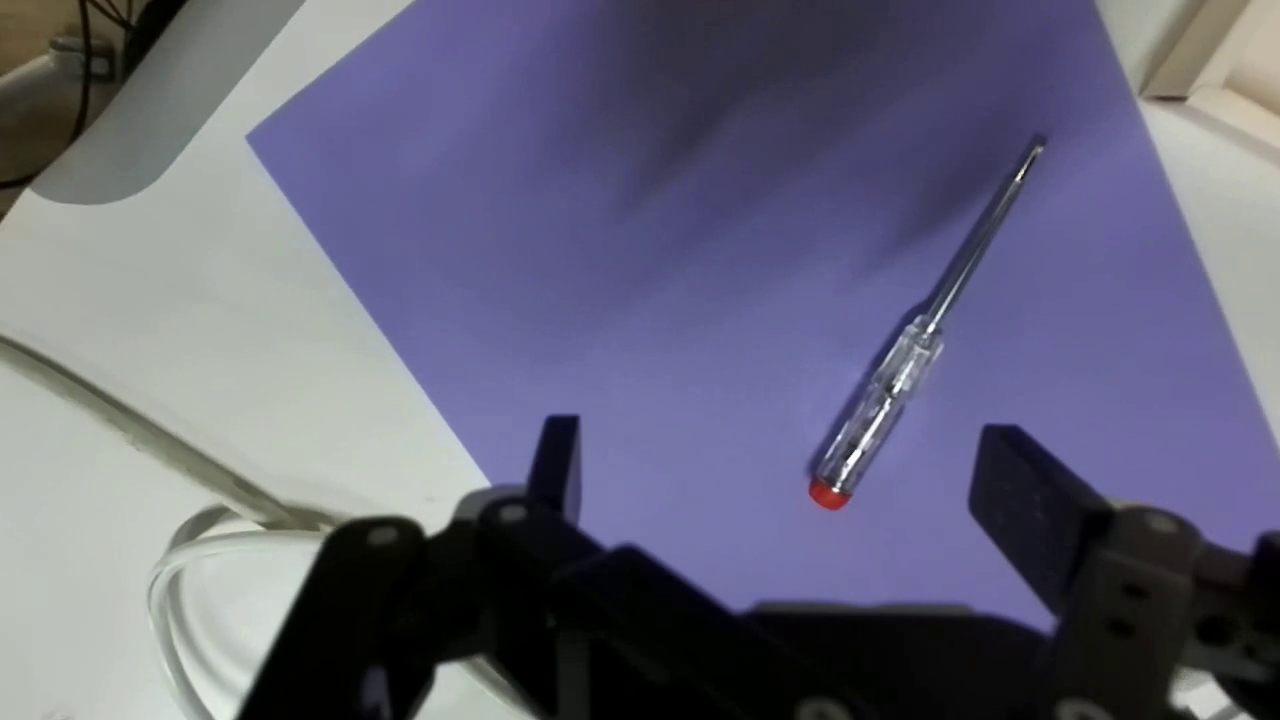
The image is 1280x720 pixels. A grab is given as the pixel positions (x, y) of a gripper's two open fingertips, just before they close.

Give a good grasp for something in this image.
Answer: [[760, 446], [911, 504]]

